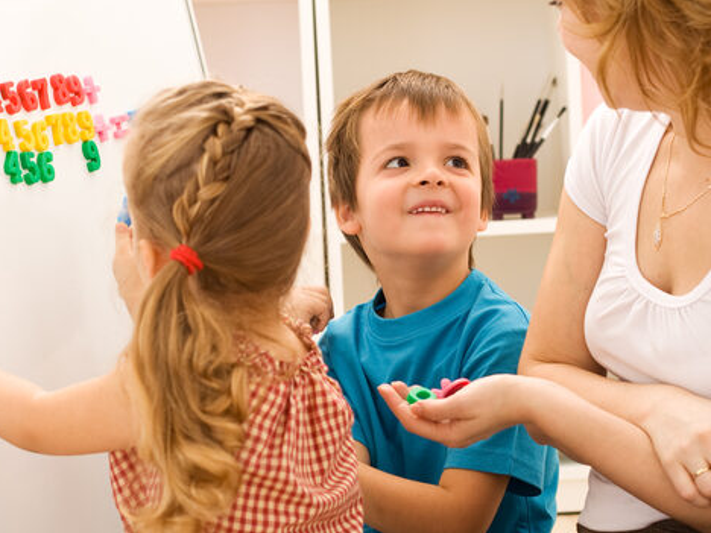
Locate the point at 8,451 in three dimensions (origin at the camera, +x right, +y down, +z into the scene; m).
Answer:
(-0.37, 0.20, 1.44)

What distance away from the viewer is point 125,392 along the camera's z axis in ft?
4.02

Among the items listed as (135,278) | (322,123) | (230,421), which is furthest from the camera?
(322,123)

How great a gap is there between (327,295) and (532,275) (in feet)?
4.71

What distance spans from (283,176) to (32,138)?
1.44 ft

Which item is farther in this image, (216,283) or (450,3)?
(450,3)

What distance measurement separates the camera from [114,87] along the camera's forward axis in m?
1.70

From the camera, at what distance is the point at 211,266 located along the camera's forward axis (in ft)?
3.92

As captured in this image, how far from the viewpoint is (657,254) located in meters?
1.34

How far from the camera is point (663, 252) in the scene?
4.37ft

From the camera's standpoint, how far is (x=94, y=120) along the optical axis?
5.42 feet

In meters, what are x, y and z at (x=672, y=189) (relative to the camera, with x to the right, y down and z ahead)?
(0.30, -0.07, 1.35)

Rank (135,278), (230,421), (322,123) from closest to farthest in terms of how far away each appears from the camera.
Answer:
(230,421), (135,278), (322,123)

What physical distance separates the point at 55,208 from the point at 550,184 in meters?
1.80

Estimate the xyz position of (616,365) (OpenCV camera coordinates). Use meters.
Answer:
(0.26, 0.10, 1.38)

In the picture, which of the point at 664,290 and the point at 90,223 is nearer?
the point at 664,290

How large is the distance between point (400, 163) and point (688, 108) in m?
0.43

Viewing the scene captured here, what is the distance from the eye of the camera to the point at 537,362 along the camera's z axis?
1.44 meters

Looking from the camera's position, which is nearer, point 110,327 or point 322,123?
point 110,327

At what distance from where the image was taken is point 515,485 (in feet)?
4.89

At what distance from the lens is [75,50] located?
164cm

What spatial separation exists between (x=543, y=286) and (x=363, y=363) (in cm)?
25

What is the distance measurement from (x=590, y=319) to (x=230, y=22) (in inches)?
75.9
